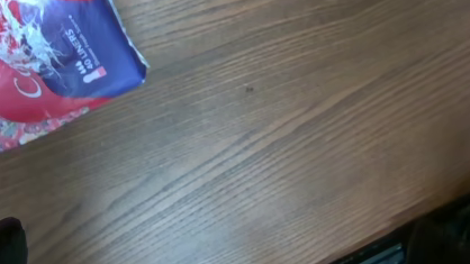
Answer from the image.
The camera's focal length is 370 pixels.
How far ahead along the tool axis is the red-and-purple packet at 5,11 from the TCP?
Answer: 0.163 metres.
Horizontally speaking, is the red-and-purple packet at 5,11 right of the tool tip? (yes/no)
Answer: No.
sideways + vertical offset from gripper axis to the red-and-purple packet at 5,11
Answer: 0.130 metres left and 0.027 metres up.
